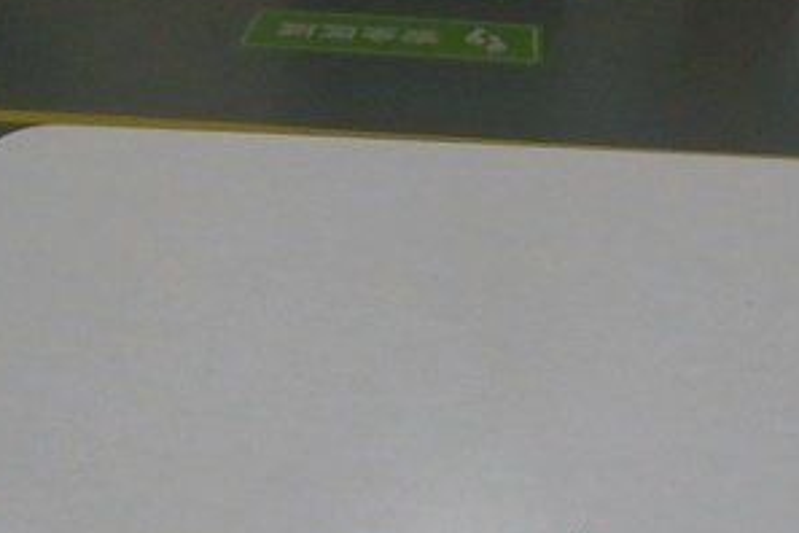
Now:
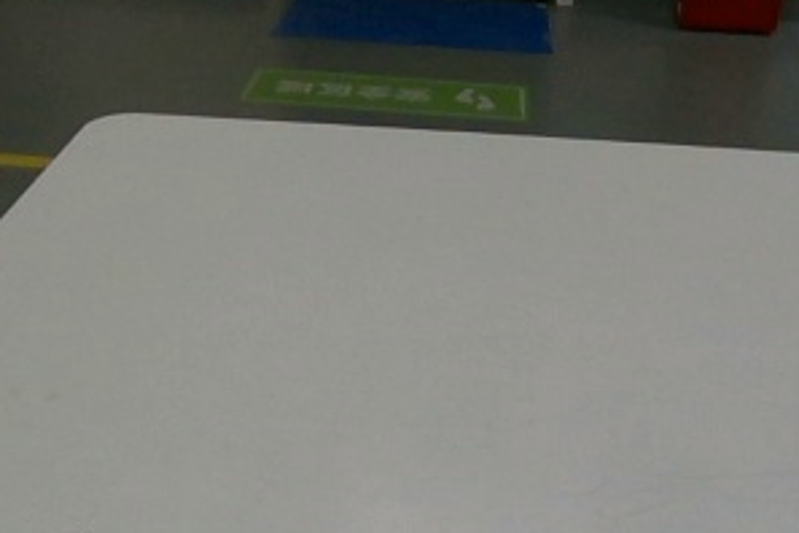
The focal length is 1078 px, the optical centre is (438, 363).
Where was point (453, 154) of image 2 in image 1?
[428, 168]
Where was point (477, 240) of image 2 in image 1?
[447, 289]
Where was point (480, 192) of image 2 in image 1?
[455, 220]
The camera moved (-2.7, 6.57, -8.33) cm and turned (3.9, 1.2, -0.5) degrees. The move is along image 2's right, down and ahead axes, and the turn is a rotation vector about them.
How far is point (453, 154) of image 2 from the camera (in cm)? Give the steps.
Same point in image 1: (428, 168)
Lens distortion: small
Corrected for the turn = (428, 168) rotated by (-3.9, -1.2, 0.5) degrees = (407, 243)
Shift in y = 243 - 154 = 89 px
Pixels from centre = 243 - 363 = -120 px
Depth = (focal length * move down - pixels from centre * move ahead) / shift = (1078 * 6.57 - (-120) * (-8.33)) / 89 = (7082.46 - 999.6) / 89 = 6082.86 / 89 = 68.3 cm
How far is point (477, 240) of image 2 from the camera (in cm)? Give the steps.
Same point in image 1: (447, 289)
Lens distortion: small
Corrected for the turn = (447, 289) rotated by (-3.9, -1.2, 0.5) degrees = (425, 362)
Shift in y = 362 - 240 = 122 px
Pixels from centre = 362 - 363 = -1 px
Depth = (focal length * move down - pixels from centre * move ahead) / shift = (1078 * 6.57 - (-1) * (-8.33)) / 122 = (7082.46 - 8.33) / 122 = 7074.13 / 122 = 58.0 cm
